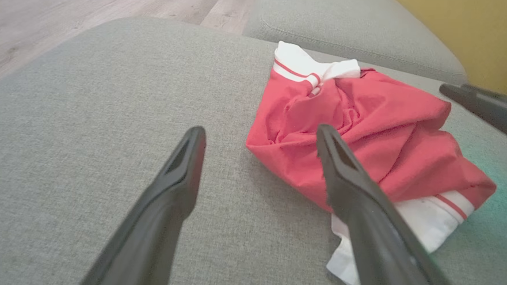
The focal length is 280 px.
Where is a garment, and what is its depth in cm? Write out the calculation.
Location: (386, 116)
Endpoints: (262, 99), (485, 200)
Span in the image = √((485 - 262)² + (200 - 99)²) = 245 px
Actual span ≈ 19.6 cm
Depth = focal length × actual span / span in the image = 280 × 19.6 / 245 = 22.4 cm
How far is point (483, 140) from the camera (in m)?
0.33
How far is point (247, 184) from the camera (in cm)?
22.4
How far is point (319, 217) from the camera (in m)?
0.21
